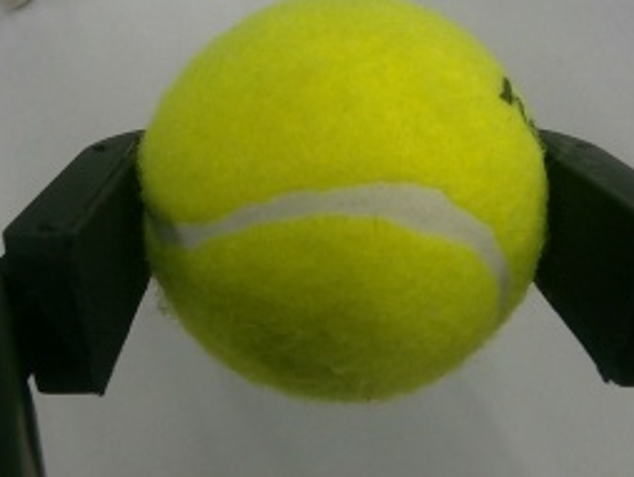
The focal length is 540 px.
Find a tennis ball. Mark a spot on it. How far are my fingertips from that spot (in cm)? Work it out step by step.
Where the fingertips would meet: pixel (339, 208), depth ≈ 11.2 cm
Tennis ball: pixel (343, 176), depth ≈ 6.8 cm
Ahead = object depth - fingertip depth = 6.8 - 11.2 = -4.4 cm
Right of the fingertips ≈ -0.3 cm
Down from the fingertips ≈ -0.7 cm
Total distance = √(ahead² + right² + down²) = √((-4.4)² + (-0.3)² + (-0.7)²) = 4.5 cm
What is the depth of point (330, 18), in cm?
7.7
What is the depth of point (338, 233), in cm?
6.8
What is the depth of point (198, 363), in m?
0.170
